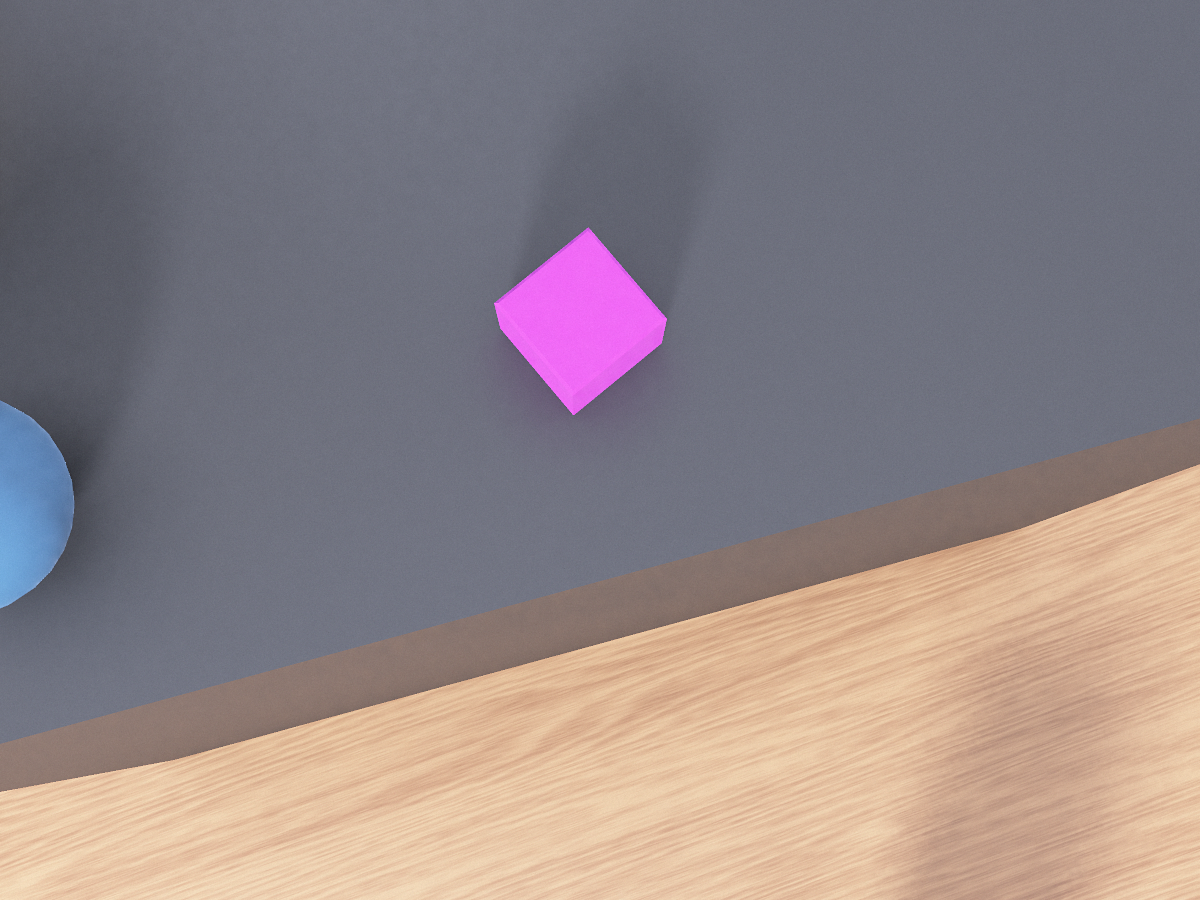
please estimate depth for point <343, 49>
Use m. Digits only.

0.316

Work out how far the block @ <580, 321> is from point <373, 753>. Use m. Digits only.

0.552

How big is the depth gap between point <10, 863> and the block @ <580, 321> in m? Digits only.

0.503

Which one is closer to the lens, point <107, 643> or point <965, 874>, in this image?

point <107, 643>

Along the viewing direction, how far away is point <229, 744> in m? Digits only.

0.789

